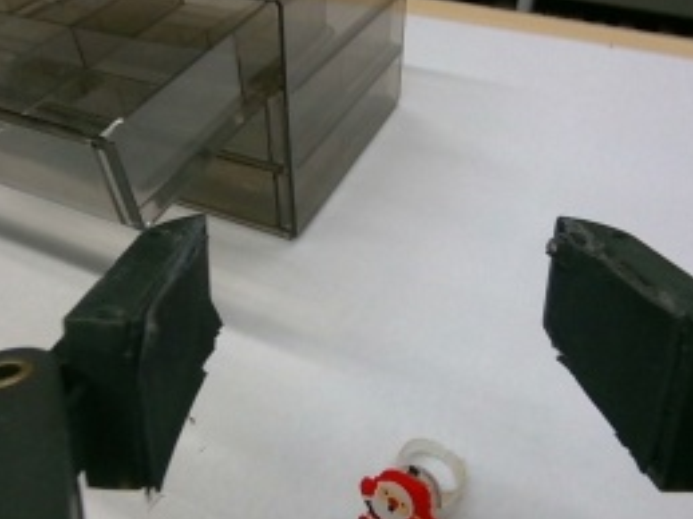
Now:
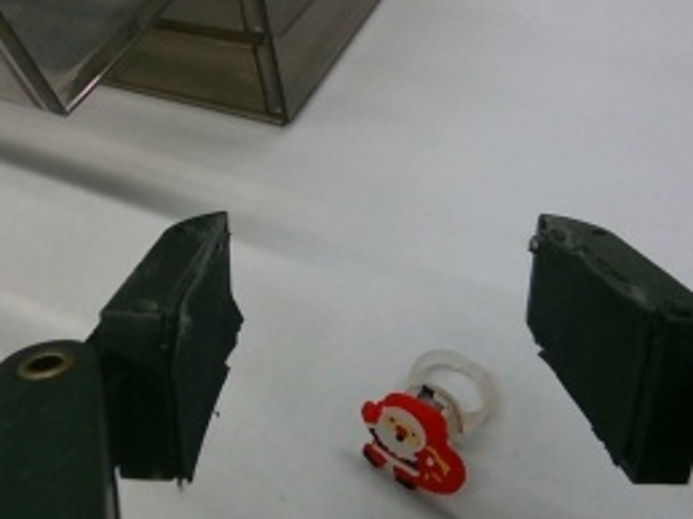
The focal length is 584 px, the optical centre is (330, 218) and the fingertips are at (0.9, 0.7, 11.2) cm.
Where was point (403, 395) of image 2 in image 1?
[396, 471]
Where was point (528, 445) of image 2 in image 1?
out of view
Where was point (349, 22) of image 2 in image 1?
[347, 154]
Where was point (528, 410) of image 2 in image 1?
[493, 494]
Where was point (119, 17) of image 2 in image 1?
[189, 147]
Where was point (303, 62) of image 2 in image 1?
[311, 187]
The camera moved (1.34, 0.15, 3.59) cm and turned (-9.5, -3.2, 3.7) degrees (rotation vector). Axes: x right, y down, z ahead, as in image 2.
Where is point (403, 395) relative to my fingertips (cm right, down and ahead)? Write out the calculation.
Match in image 1: (396, 471)
Lens distortion: small
With the camera's turn undone = (396, 471) rotated by (9.5, 3.2, -3.7) degrees = (437, 359)
Shift in y = 359 - 395 = -36 px
Pixels from centre = 359 - 218 = 141 px
Depth = (focal length × move down - pixels from centre × move ahead) / shift = (584 × 0.15 - 141 × 3.59) / (-36) = (87.6 - 506.19) / (-36) = -418.59 / (-36) = 11.6 cm
Right of the camera = (x - centre x) × depth / focal length = (403 - 330) × 11.6 / 584 = 1.4 cm
Down from the camera = (y - centre y) × depth / focal length = (395 - 218) × 11.6 / 584 = 3.5 cm
Offset = (right, down, depth) - fingertips = (1.4, 3.5, 11.6) - (0.9, 0.7, 11.2) = (0.5, 2.8, 0.4) cm
Would the fingertips close on that exact spot? no
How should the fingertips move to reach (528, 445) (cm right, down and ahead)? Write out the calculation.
Match in image 1: out of view, so can't triangulate
Depth ≈ 13.3 cm
Right of the camera = (x - centre x) × depth / focal length = (528 - 330) × 13.3 / 584 = 4.5 cm
Down from the camera = (y - centre y) × depth / focal length = (445 - 218) × 13.3 / 584 = 5.2 cm
Offset = (right, down, depth) - fingertips = (4.5, 5.2, 13.3) - (0.9, 0.7, 11.2) = (3.6, 4.5, 2.1) cm
Would the fingertips close on that exact spot? no
